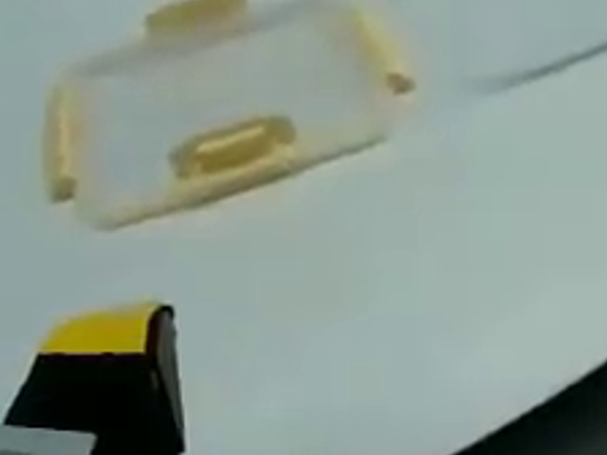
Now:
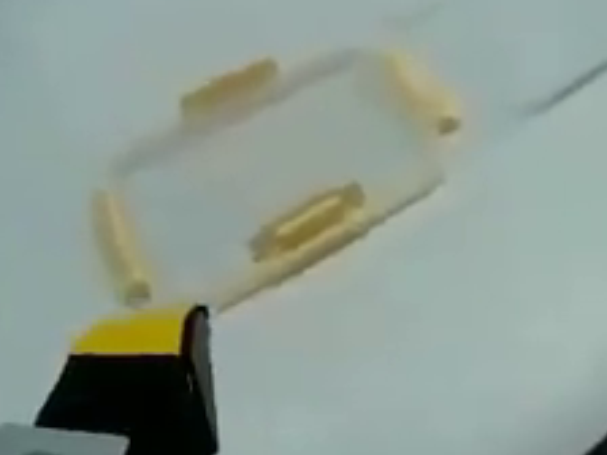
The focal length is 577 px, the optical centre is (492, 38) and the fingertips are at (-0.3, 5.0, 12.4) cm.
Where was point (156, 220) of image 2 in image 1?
[102, 124]
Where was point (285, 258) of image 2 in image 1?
[207, 180]
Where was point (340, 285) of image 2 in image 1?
[262, 219]
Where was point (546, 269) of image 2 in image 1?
[473, 243]
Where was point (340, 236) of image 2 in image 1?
[268, 171]
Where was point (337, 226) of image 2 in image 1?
[264, 158]
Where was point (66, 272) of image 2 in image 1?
[12, 164]
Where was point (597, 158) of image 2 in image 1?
[555, 143]
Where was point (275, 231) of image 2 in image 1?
[195, 148]
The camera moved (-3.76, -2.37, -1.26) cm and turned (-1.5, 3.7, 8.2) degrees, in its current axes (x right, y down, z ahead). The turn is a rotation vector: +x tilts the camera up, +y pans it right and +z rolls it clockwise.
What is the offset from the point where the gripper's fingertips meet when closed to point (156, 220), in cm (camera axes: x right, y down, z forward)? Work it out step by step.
Same point in image 1: (102, 124)
Lens distortion: too large to triangulate
Depth by eye ≈ 25.1 cm
Right of the camera ≈ -17.4 cm
Down from the camera ≈ 9.4 cm
Offset = (right, down, depth) - fingertips = (-17.4, 9.4, 25.1) - (-0.3, 5.0, 12.4) = (-17.1, 4.4, 12.7) cm
Would the fingertips close on that exact spot? no
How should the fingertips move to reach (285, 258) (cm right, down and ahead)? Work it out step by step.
Same point in image 1: (207, 180)
Lens distortion: too large to triangulate
Depth by eye ≈ 23.8 cm
Right of the camera ≈ -9.4 cm
Down from the camera ≈ 10.1 cm
Offset = (right, down, depth) - fingertips = (-9.4, 10.1, 23.8) - (-0.3, 5.0, 12.4) = (-9.1, 5.1, 11.4) cm
Would the fingertips close on that exact spot? no
